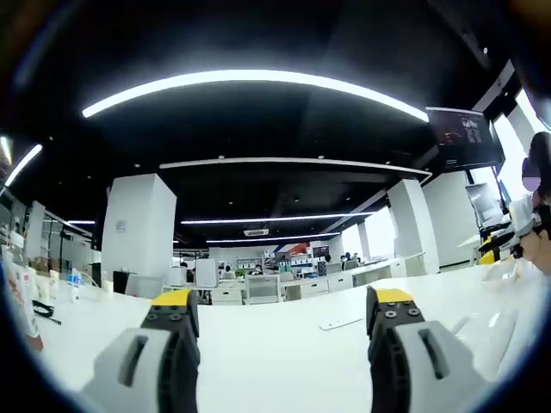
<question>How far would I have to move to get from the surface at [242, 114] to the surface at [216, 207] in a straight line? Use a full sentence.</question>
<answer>Going straight from the surface at [242, 114] to the surface at [216, 207] covers 2.74 meters.</answer>
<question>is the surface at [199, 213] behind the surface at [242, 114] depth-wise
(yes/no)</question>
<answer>Yes.</answer>
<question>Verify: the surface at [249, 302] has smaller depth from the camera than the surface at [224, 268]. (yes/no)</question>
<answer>Yes.</answer>
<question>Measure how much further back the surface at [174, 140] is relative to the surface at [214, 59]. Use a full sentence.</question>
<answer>In this image, the surface at [174, 140] is behind the surface at [214, 59] by roughly 1.02 meters.</answer>
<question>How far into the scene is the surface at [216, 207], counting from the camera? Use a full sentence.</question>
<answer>The camera is separated from the surface at [216, 207] by 4.32 meters.</answer>
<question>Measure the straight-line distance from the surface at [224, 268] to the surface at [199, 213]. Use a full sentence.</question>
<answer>The vector from the surface at [224, 268] to the surface at [199, 213] has a length of 1.70 meters.</answer>
